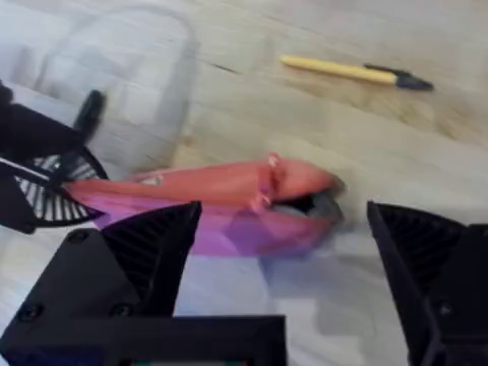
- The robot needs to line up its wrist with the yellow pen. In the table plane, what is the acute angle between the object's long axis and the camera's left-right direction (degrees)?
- 16°
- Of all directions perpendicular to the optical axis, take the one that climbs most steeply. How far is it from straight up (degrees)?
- 72°
